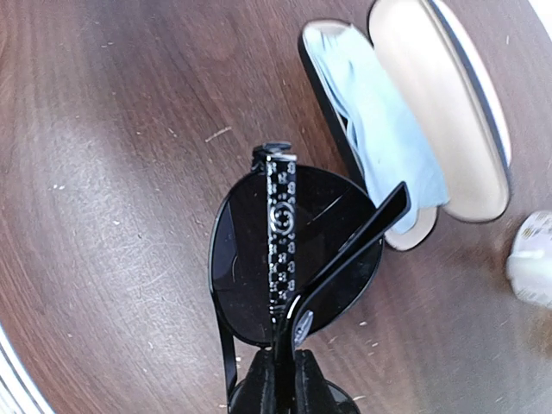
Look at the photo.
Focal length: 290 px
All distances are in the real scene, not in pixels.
distance point (72, 341) and point (46, 233)
No need to be exact. Use a full sentence. The actual distance between point (72, 341) and point (46, 233) is close to 8 cm.
distance point (213, 40) and point (54, 179)
No need to be exact. Use a full sentence. The actual distance between point (213, 40) and point (54, 179) is close to 15 cm.
distance point (458, 363) and point (64, 22)
No need to be exact. Use a full sentence. The actual distance between point (458, 363) and point (64, 22) is close to 45 cm.
What depth would a depth sensor at the camera report for point (54, 179)? No need to be exact. Tell me briefly. The depth of point (54, 179) is 16 cm.
Along the viewing direction, how far away is point (72, 341)? No need to be exact. Tell me briefly. The distance between the lens and point (72, 341) is 16 cm.
